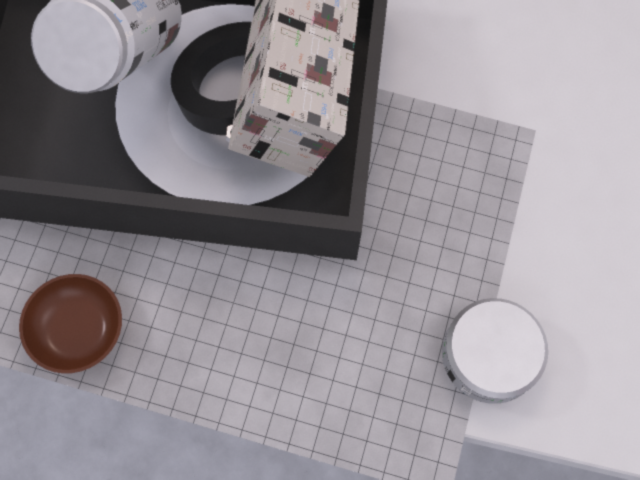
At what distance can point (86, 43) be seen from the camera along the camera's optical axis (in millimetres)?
692

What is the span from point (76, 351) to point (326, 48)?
33.1 cm

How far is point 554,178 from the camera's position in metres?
0.840

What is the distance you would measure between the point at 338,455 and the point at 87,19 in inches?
15.77

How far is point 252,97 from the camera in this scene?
70.4 cm

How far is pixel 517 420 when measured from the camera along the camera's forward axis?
0.766m

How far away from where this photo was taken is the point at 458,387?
764 mm

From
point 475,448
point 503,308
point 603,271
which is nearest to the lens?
point 503,308

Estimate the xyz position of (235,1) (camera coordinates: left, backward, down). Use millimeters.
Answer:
(83, -888, -234)

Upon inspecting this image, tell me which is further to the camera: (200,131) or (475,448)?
(475,448)

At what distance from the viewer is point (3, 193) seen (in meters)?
0.755

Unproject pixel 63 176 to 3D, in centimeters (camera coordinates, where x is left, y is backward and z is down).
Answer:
(23.4, -82.8, -5.8)

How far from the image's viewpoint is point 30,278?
799mm

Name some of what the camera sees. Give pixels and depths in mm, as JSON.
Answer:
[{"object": "can", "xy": [494, 350], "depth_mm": 749}]

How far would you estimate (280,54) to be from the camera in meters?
0.709

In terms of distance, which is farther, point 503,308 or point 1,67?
point 1,67

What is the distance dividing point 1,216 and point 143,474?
0.810m

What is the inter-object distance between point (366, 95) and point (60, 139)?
0.947ft
